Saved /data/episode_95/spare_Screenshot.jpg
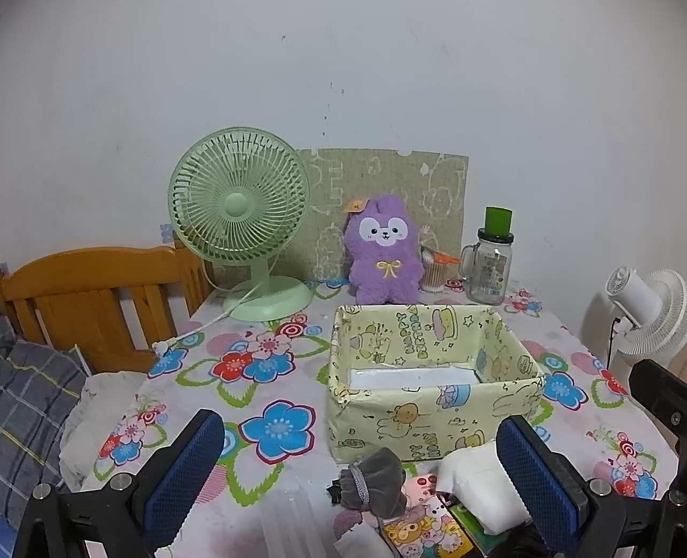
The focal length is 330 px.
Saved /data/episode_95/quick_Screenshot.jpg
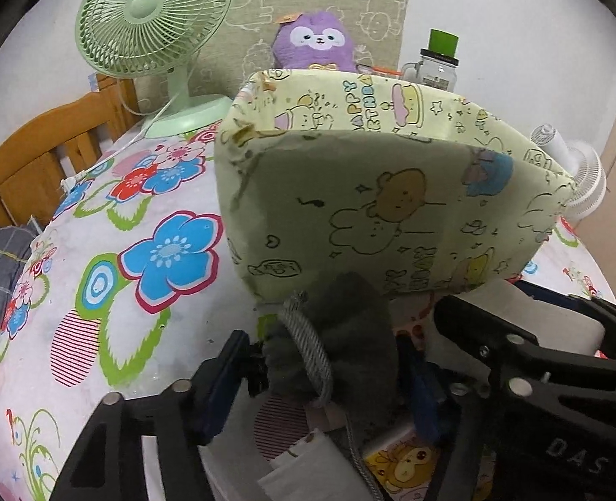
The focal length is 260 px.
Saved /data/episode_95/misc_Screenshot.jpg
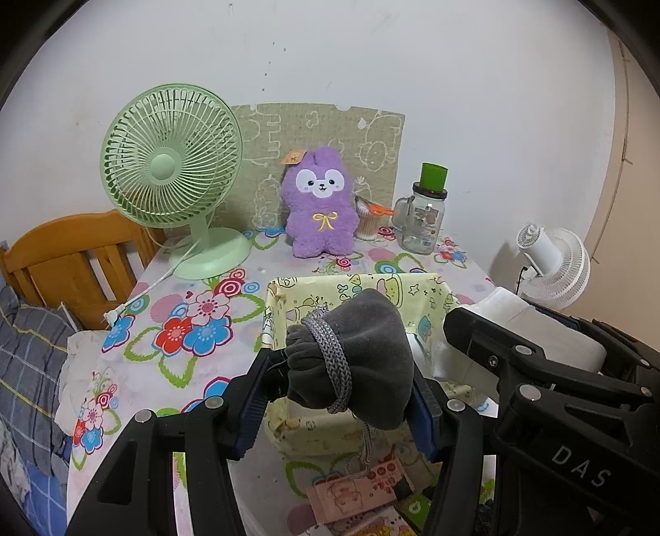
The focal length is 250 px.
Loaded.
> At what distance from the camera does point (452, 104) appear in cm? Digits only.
43.4
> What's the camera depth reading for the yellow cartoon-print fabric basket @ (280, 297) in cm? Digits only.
25.3
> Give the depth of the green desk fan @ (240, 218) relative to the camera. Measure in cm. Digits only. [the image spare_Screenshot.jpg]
45.3
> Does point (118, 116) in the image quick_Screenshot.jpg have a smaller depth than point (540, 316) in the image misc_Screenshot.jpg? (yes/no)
no
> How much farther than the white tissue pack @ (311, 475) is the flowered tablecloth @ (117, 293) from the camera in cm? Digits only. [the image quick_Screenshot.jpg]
7.2
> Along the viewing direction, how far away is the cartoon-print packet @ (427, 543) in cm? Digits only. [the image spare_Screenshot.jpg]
17.5
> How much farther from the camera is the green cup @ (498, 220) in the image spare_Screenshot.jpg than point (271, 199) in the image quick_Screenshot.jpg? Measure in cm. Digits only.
47.5
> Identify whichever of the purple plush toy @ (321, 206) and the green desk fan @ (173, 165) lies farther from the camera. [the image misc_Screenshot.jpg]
purple plush toy
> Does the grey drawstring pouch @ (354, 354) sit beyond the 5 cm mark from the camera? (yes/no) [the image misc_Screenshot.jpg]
yes
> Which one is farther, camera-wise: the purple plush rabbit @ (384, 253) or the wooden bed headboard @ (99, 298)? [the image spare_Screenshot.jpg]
wooden bed headboard
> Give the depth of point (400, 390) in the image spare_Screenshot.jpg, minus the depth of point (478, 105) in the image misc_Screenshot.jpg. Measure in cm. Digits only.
-19.1
